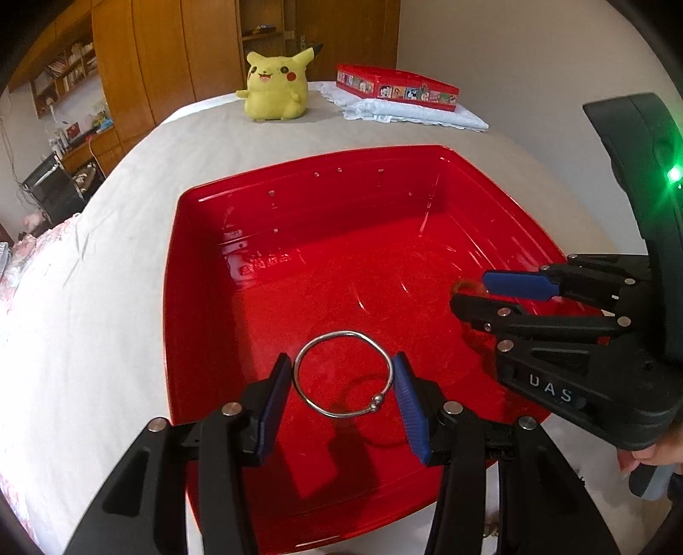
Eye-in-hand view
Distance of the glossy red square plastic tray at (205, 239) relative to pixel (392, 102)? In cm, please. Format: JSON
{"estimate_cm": 44.8}
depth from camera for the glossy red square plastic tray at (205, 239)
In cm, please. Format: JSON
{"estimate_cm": 19.1}
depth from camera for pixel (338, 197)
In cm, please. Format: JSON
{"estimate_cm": 22.6}
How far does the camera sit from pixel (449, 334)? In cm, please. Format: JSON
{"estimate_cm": 17.7}
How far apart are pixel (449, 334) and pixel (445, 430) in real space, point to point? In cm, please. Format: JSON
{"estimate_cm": 12.0}
